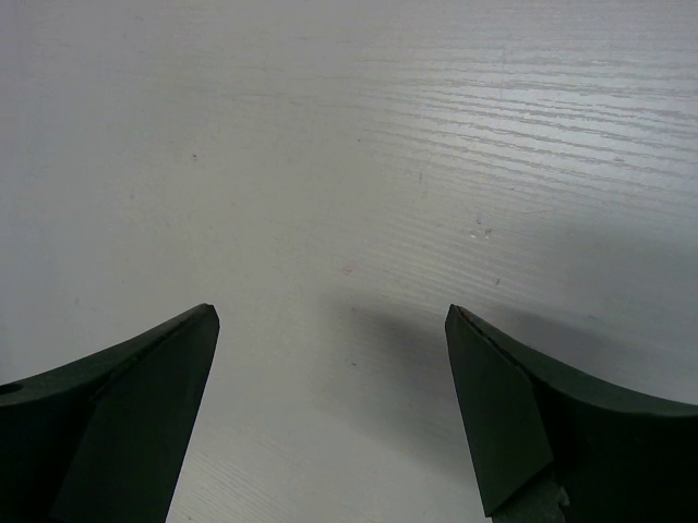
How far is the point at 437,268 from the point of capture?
0.21 m

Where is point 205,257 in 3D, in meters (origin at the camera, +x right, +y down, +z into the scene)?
(-0.094, -0.007, 0.280)

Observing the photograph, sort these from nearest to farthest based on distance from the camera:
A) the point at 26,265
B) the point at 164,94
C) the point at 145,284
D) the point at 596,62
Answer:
the point at 596,62, the point at 164,94, the point at 145,284, the point at 26,265

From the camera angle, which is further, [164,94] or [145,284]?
[145,284]

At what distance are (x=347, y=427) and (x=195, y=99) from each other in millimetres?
219

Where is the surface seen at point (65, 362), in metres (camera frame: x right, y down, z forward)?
(-0.258, 0.086, 0.384)

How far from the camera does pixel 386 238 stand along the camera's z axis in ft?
0.71

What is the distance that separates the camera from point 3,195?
1.291ft

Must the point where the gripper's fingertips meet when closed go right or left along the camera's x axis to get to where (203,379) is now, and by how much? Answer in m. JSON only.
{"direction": "left", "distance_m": 0.041}

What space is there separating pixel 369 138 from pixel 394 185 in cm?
2.7

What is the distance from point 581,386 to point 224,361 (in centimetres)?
24.5

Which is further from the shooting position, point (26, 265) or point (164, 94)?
point (26, 265)

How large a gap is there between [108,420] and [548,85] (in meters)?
0.19

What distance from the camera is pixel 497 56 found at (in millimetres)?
180

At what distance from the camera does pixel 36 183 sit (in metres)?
0.36

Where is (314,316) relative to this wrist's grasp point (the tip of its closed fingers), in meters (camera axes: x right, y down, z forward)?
(-0.014, 0.011, 0.095)

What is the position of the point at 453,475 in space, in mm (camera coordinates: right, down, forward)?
(53, 107, 218)

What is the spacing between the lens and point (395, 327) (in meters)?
0.22

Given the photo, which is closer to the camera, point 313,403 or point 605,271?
point 605,271

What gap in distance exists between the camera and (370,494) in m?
0.24

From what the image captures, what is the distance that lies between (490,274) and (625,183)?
6.4cm

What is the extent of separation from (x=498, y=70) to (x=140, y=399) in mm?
180

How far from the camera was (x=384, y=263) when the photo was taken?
21.9cm

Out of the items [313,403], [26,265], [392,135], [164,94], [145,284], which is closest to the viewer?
[392,135]

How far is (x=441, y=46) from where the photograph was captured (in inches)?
7.48

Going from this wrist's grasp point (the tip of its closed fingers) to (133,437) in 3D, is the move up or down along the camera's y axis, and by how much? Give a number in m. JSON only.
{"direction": "down", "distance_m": 0.021}

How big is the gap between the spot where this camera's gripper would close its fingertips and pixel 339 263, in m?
0.08
